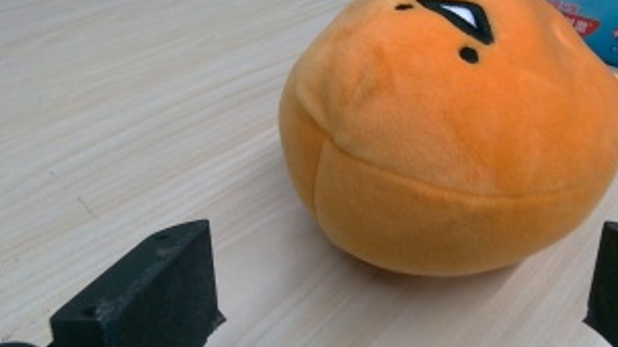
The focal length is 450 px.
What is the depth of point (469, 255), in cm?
14.3
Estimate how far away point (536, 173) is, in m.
0.131
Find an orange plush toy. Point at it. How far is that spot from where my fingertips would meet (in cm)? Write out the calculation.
Where the fingertips would meet: at (401, 241), depth ≈ 11.4 cm
Orange plush toy: at (458, 116), depth ≈ 12.2 cm
Forward = object depth - fingertip depth = 12.2 - 11.4 = 0.8 cm
Right of the fingertips ≈ 1.7 cm
Down from the fingertips ≈ -3.4 cm
Total distance = √(forward² + right² + down²) = √(0.8² + 1.7² + (-3.4)²) = 3.9 cm
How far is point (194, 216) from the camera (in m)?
0.207
